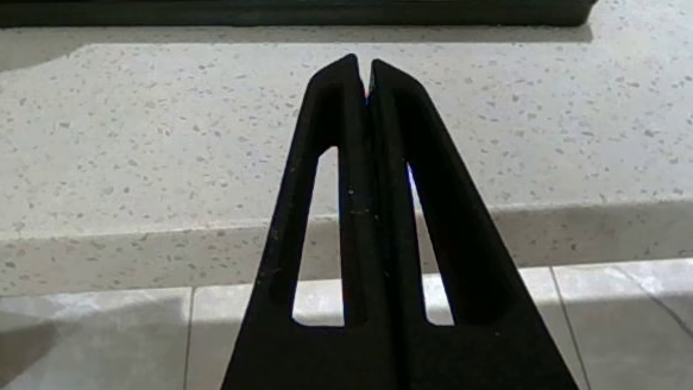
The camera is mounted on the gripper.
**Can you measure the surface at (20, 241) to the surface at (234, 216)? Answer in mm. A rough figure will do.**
103 millimeters

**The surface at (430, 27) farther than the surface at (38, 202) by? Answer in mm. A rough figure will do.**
83 millimeters

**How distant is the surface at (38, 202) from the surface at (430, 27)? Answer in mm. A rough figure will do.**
237 millimeters

